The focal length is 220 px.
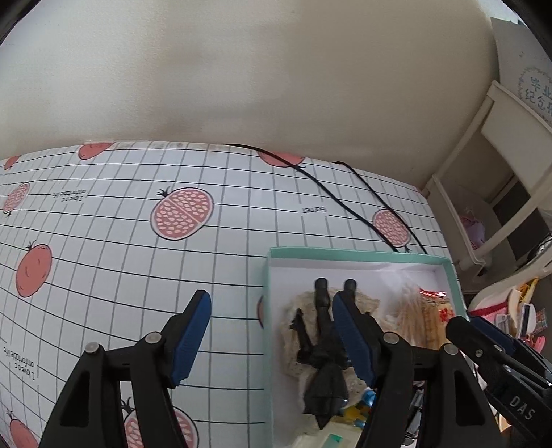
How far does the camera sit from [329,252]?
7.49 inches

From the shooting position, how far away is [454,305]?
0.191m

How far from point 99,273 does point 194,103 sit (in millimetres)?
287

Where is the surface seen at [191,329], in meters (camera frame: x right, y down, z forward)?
(-0.034, 0.042, 0.078)

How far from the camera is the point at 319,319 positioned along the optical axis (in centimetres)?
14.4

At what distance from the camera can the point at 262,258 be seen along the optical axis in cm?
20.5

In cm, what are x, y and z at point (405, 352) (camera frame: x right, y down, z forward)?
(4.8, 4.6, 6.2)

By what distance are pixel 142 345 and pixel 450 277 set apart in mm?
304

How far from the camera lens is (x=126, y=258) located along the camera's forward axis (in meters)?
0.172

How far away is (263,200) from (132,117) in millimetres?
297

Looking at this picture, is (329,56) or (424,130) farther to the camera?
(424,130)

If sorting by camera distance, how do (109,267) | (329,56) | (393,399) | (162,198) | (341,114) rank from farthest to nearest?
(341,114), (329,56), (162,198), (109,267), (393,399)

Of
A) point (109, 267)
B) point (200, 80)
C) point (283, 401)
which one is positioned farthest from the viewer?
point (200, 80)

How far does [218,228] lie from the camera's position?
8.39 inches

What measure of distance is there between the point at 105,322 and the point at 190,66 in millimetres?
344

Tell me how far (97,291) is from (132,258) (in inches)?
1.91

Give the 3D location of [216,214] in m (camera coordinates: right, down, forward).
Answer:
(-0.061, -0.010, 0.223)

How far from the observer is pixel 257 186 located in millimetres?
259

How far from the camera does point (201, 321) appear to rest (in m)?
0.088

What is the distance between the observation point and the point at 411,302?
0.570ft

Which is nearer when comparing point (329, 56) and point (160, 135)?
point (329, 56)

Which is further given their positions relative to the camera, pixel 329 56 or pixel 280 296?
pixel 329 56

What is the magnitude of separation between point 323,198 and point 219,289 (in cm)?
16.6
